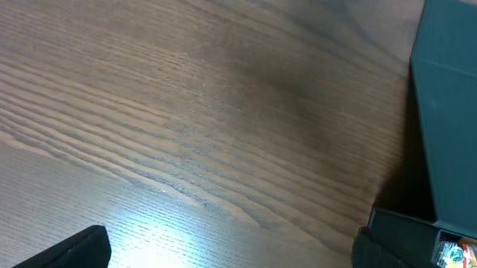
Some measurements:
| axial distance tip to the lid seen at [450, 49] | 0.234 meters. |
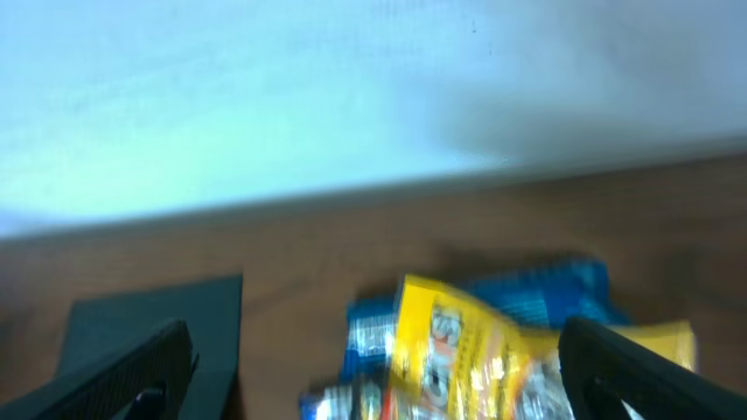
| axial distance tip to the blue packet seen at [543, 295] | 0.129 meters. |
